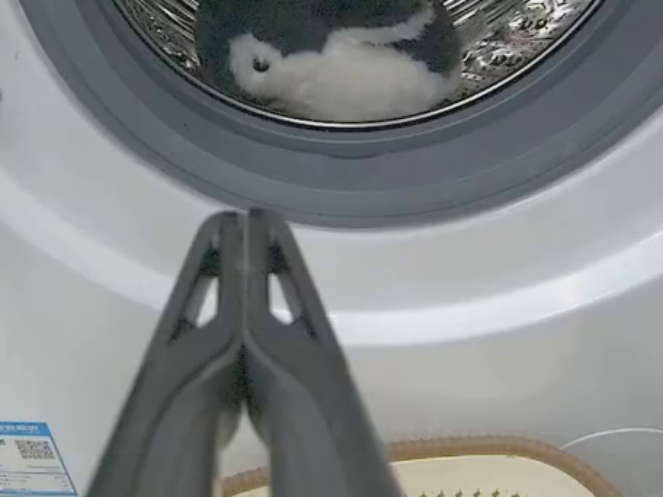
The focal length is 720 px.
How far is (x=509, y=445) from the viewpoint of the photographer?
499mm

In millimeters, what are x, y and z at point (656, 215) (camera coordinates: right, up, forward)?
(179, 19, 411)

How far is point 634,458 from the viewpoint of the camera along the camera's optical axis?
54.8cm

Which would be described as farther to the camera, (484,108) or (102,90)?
(484,108)

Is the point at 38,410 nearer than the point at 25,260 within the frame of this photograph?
No

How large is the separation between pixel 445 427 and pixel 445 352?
0.083 meters

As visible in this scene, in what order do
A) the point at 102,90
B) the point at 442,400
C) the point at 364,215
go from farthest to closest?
the point at 442,400
the point at 364,215
the point at 102,90

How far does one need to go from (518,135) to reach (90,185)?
0.789 ft

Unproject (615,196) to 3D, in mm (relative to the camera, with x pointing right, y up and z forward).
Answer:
(154, 29, 403)

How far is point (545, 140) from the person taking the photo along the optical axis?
37.8 cm

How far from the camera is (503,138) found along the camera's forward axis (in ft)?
1.315

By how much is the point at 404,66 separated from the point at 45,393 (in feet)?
1.168

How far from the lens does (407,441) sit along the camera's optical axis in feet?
1.648

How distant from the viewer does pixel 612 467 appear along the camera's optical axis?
0.556 meters

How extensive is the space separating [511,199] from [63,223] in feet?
0.846

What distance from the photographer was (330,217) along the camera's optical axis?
1.352 ft

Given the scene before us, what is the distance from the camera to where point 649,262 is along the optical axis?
16.49 inches

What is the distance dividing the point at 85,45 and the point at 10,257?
142mm

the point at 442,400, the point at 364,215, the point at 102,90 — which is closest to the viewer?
the point at 102,90

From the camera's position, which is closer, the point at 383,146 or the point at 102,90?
the point at 102,90

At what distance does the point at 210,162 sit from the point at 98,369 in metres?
0.181

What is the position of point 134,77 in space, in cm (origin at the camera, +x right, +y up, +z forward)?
(-10.6, 9.1, 36.3)

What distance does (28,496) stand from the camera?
0.586 metres
